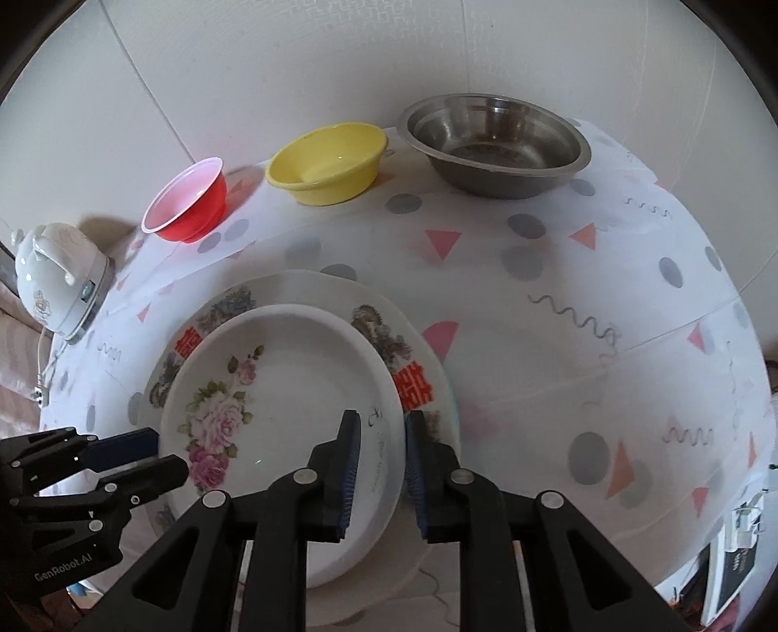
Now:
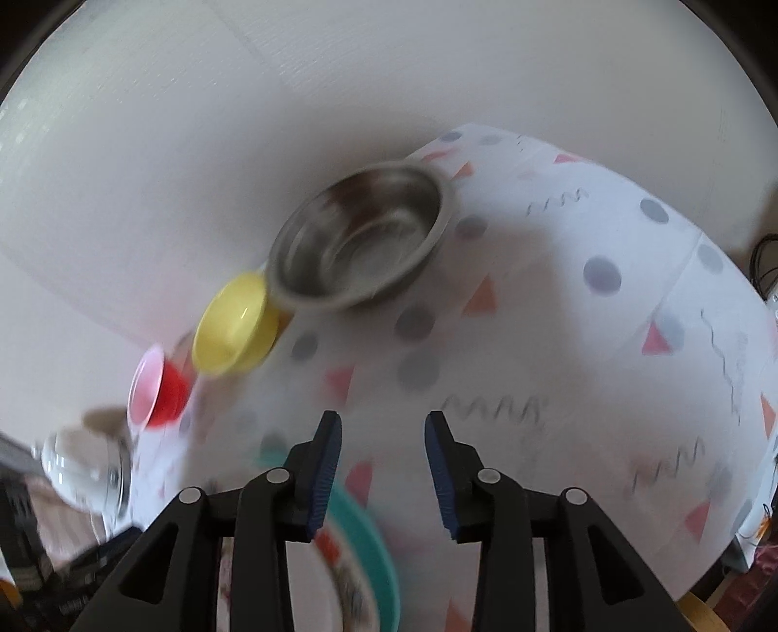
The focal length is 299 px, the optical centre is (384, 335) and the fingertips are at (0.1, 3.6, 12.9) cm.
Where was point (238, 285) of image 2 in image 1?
[349, 128]
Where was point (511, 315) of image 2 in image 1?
[606, 260]
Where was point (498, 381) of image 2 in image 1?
[588, 301]
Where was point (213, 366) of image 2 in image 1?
[287, 183]
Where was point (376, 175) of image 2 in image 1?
[525, 111]
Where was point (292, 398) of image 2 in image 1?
[377, 241]
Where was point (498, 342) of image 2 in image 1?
[592, 273]
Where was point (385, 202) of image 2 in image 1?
[520, 136]
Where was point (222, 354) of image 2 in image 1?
[299, 180]
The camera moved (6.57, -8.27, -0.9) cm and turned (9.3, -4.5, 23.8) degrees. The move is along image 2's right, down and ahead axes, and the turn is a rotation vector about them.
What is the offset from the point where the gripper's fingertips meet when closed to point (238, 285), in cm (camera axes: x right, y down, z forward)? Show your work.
Match in image 1: (349, 128)
Lens distortion: too large to triangulate
Estimated depth ≈ 28.6 cm
Right of the camera ≈ -15.4 cm
Down from the camera ≈ -5.3 cm
From the fingertips = (right, down, depth) - fingertips = (-15.4, -5.3, 28.6) - (0.1, 3.6, 12.9) = (-15.5, -8.9, 15.7) cm
Is that point where the fingertips would close? no
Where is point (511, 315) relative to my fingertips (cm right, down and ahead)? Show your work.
Match in image 1: (606, 260)
Lens distortion: too large to triangulate
Estimated depth ≈ 18.4 cm
Right of the camera ≈ 8.4 cm
Down from the camera ≈ -1.3 cm
From the fingertips = (right, down, depth) - fingertips = (8.4, -1.3, 18.4) - (0.1, 3.6, 12.9) = (8.3, -4.9, 5.5) cm
Is that point where the fingertips would close? no
